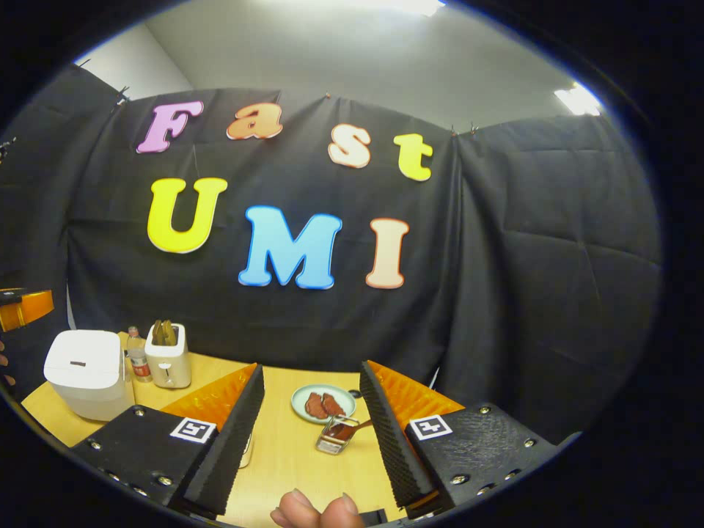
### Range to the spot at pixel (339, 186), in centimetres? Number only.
83.4

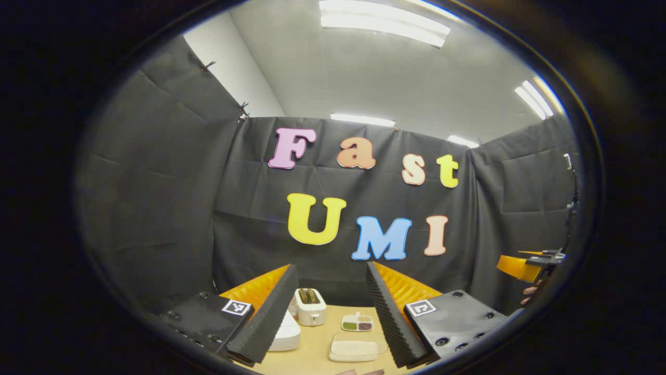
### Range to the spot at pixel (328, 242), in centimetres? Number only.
86.0

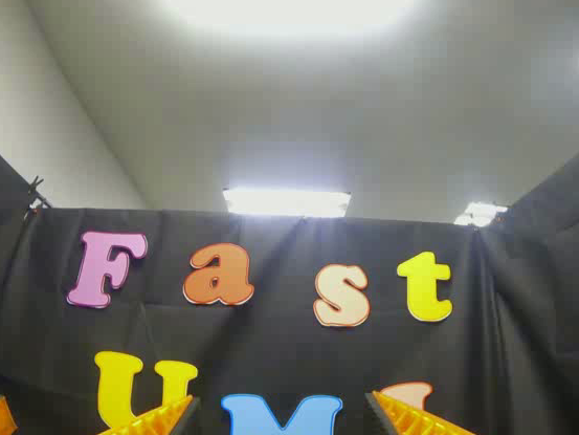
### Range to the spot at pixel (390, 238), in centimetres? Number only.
119.9

